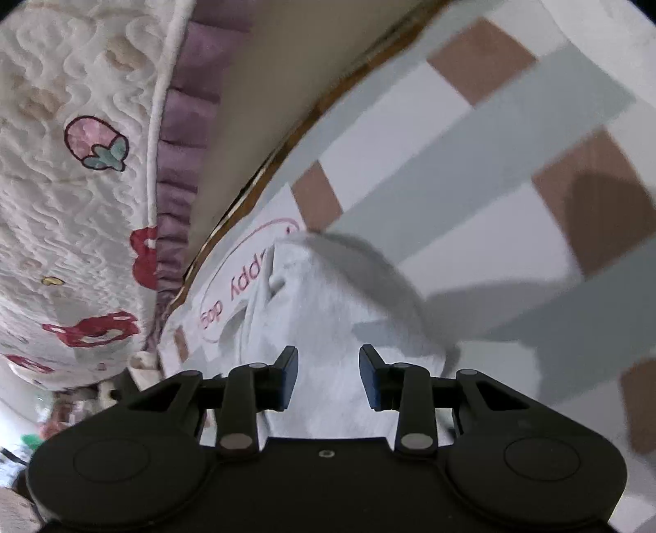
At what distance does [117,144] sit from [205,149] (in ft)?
0.291

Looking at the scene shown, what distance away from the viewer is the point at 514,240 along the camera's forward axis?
162mm

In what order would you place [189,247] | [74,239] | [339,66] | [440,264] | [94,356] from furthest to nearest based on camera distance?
1. [94,356]
2. [189,247]
3. [74,239]
4. [339,66]
5. [440,264]

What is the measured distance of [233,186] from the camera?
1.120 ft

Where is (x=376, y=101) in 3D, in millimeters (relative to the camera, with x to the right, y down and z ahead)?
(41, -156, 225)

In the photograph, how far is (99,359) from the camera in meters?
0.713

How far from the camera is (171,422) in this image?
59 mm

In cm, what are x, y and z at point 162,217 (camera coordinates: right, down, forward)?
(-20.1, -8.1, 32.7)

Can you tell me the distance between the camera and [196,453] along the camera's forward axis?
5.0cm

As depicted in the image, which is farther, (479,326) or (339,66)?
(339,66)

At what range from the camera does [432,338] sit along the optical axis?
0.653ft

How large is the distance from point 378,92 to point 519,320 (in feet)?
0.689

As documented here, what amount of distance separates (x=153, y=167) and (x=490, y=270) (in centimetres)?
30.6

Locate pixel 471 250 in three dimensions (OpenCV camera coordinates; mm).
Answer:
(94, -22, 183)

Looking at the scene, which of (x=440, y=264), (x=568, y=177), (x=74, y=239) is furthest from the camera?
(x=74, y=239)

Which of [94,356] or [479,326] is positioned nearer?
[479,326]

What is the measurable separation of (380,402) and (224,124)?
26.2 centimetres

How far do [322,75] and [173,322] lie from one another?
51.9cm

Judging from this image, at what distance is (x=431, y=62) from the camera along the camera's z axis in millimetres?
186

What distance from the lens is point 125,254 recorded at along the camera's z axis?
0.363 metres

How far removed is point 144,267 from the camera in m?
0.411

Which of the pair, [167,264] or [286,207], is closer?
[286,207]

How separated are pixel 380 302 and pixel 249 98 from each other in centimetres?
20.6
